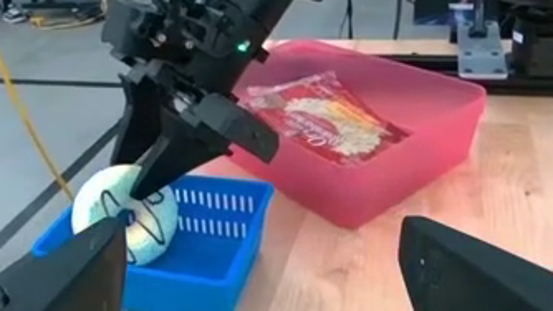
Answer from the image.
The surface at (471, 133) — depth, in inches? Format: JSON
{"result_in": 19.9}
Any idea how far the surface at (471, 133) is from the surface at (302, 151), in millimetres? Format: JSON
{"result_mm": 170}
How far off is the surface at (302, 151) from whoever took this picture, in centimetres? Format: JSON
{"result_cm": 43.5}
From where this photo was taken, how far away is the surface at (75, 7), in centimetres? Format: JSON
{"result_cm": 404.7}
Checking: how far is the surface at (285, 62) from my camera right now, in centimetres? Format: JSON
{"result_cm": 65.4}
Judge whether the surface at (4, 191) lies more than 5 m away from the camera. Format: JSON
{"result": false}
